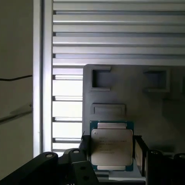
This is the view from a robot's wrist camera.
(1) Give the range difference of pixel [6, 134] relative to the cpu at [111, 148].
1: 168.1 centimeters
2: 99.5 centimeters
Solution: 2
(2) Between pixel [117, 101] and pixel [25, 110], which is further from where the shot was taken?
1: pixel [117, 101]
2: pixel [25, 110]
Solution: 2
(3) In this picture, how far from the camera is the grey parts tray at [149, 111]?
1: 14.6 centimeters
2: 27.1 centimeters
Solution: 2
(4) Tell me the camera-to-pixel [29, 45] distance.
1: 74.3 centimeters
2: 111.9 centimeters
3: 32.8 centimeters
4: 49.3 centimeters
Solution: 2
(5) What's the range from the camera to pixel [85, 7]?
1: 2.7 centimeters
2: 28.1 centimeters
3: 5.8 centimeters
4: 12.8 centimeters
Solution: 2
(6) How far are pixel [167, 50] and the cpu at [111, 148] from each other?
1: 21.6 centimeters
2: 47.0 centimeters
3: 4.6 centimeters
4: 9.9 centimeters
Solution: 1
